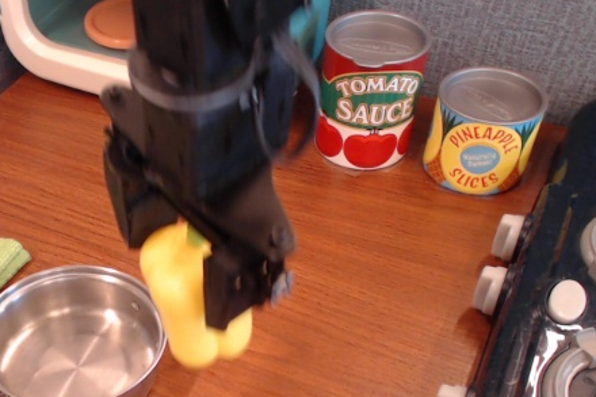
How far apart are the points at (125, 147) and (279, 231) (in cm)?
7.8
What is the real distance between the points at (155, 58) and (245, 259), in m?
0.075
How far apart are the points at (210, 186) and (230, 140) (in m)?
0.019
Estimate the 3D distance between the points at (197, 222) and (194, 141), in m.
0.050
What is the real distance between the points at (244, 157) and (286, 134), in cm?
2.0
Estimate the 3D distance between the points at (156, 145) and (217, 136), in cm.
2.6
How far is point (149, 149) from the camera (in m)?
0.289
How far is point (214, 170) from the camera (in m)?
0.278
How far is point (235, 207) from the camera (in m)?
0.281
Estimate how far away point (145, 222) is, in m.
0.347
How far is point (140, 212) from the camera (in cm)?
34.0
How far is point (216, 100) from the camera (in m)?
0.245
